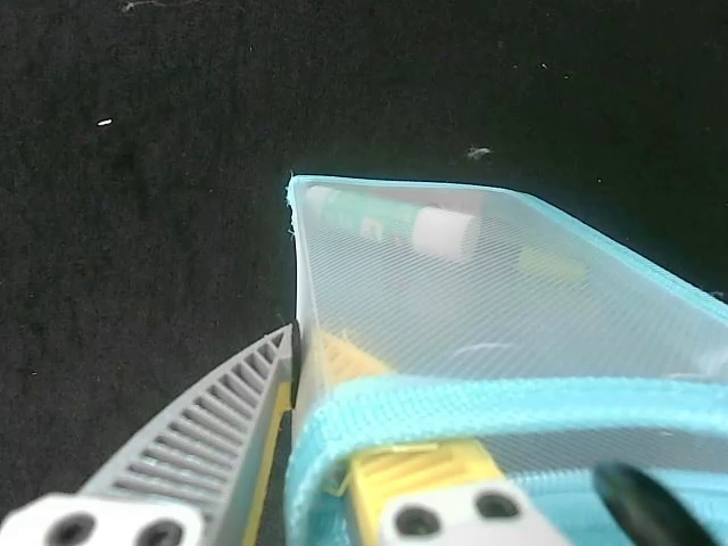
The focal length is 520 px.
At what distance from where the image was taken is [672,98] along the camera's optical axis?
29.1 centimetres

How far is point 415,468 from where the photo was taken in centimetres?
8.8

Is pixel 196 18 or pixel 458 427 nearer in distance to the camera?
pixel 458 427

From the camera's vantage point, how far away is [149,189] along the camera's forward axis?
0.949 feet

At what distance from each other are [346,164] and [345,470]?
0.22 meters

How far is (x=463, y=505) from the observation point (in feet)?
0.25

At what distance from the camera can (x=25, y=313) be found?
291mm

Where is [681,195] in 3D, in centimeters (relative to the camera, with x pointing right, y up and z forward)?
(18.7, 3.9, 29.3)

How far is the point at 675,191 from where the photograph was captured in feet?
0.96

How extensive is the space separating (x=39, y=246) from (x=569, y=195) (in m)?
0.30

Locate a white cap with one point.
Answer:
(443, 232)

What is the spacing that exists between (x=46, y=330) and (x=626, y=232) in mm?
330

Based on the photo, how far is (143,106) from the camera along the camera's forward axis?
288 millimetres

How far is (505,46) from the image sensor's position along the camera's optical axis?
28.9cm

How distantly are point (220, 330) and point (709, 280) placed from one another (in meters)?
0.28

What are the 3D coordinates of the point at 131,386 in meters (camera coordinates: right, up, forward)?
(-0.124, -0.068, 0.292)

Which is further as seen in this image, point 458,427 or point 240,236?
point 240,236
